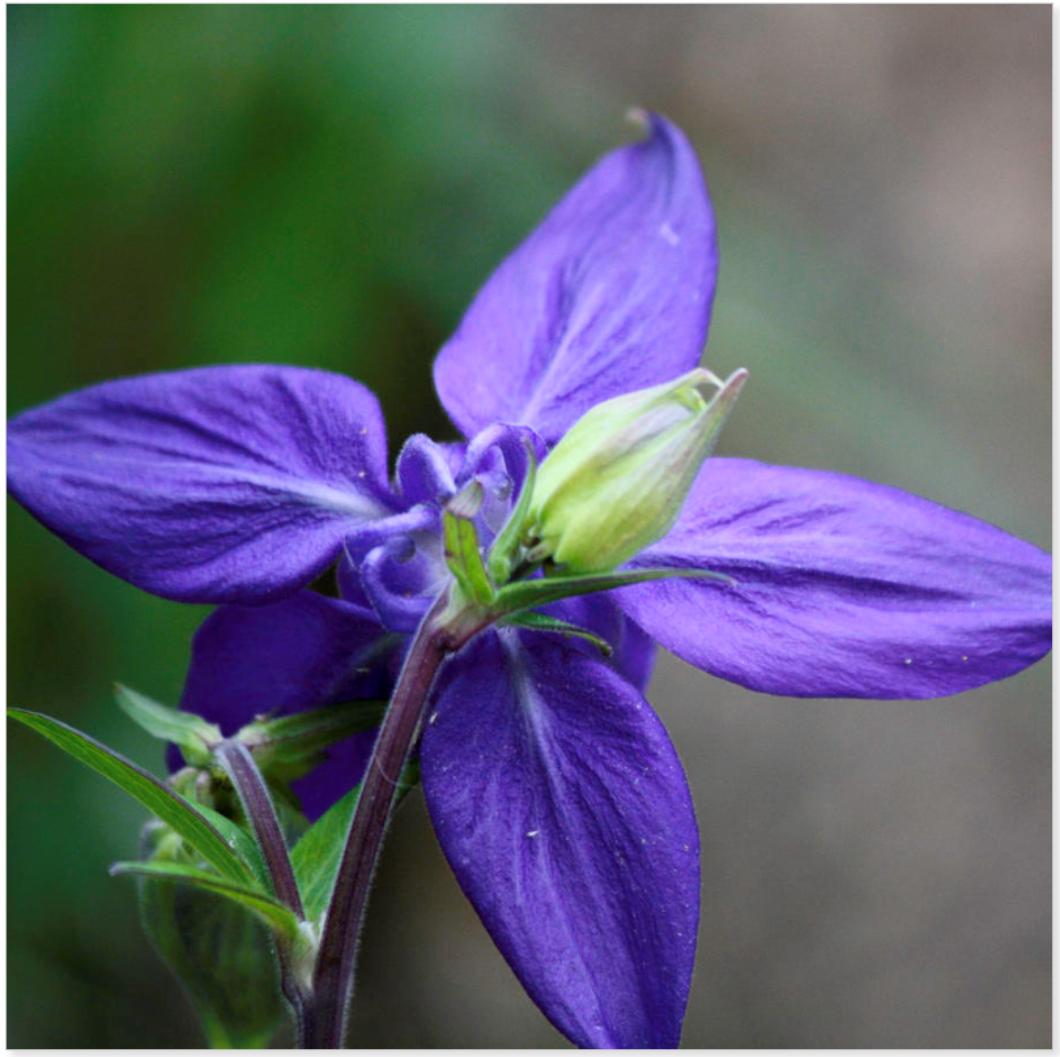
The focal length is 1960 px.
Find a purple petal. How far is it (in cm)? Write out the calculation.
Position in the image: (841, 588)
Edges: (637, 561), (1048, 612)
Size in the image = √((1048 - 637)² + (612 - 561)²) = 414 px
True size ≈ 2.6 cm
Depth = focal length × true size / size in the image = 1960 × 2.6 / 414 = 12.3 cm
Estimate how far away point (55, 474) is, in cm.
12.9
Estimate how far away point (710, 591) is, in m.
0.124
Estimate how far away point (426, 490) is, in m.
0.127
